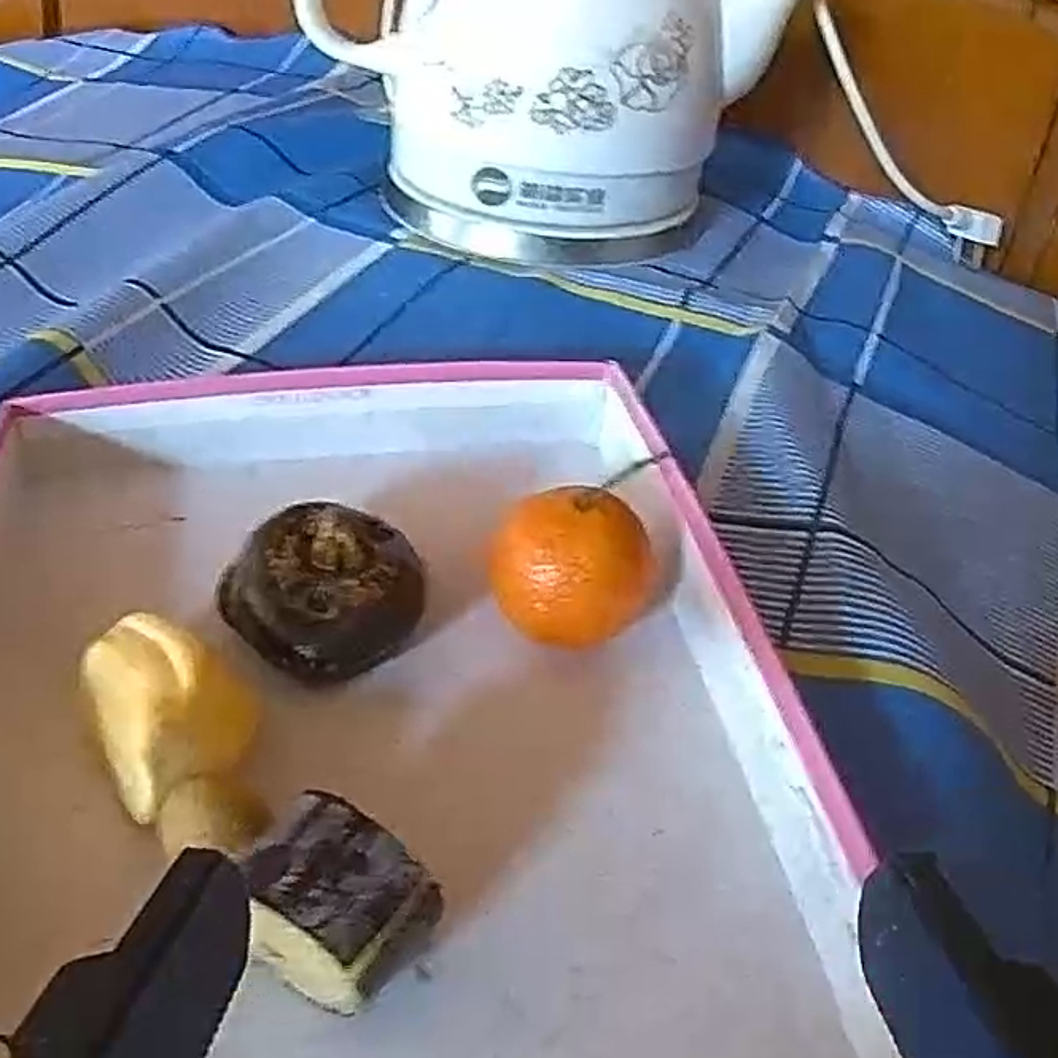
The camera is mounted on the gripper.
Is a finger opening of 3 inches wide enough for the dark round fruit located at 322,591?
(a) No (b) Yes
(b) Yes

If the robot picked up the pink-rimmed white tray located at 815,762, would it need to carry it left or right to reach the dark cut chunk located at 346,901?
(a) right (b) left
(b) left

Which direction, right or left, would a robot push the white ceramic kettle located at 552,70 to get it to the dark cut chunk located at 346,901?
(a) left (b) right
(a) left

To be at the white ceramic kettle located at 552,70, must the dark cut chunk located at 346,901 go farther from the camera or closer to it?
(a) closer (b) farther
(b) farther

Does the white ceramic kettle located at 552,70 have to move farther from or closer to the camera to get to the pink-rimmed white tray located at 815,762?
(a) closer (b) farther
(a) closer

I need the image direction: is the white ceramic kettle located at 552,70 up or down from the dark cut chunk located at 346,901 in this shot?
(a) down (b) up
(b) up

